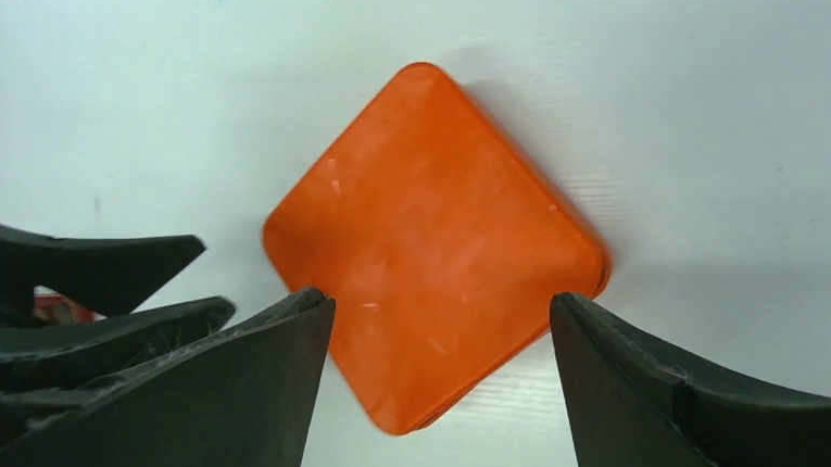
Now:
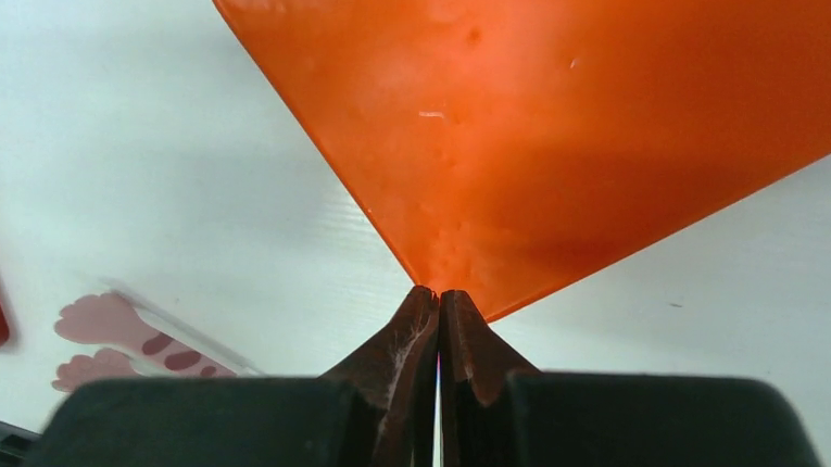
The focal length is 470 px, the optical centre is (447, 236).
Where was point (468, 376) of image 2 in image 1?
on the gripper
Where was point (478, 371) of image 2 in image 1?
on the gripper
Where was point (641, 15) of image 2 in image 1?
[470, 258]
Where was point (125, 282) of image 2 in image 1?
hidden
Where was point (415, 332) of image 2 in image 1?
on the gripper
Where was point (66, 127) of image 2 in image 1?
hidden
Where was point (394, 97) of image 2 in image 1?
[360, 304]
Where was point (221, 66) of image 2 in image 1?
[276, 287]
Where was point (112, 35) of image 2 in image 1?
[216, 272]
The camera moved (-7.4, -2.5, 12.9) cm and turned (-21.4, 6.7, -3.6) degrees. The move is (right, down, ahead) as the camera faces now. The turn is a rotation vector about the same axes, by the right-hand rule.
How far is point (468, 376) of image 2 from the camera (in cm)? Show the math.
Same point in image 1: it moves with the camera, so can't triangulate
Depth ≈ 7.5 cm
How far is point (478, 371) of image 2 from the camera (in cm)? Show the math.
Same point in image 1: it moves with the camera, so can't triangulate
Depth ≈ 7.8 cm
